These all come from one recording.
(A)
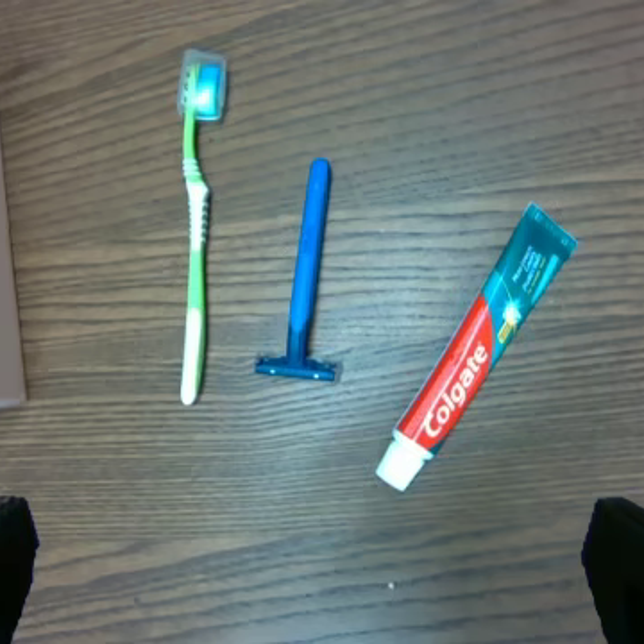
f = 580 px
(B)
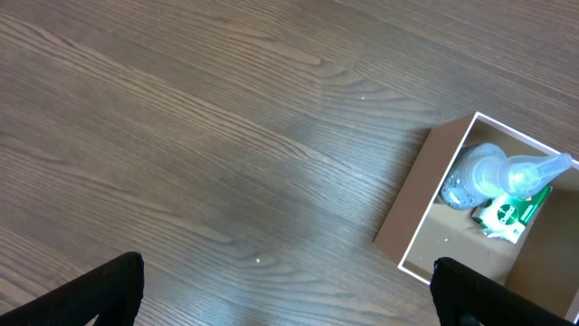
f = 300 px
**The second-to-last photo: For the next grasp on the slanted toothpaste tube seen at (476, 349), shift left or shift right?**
right

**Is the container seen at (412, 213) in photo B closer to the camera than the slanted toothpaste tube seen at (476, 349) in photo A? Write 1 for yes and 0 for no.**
0

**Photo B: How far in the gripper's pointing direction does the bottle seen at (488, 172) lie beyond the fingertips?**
approx. 17.2 centimeters

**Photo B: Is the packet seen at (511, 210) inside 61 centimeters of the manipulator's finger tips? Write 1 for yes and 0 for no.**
1

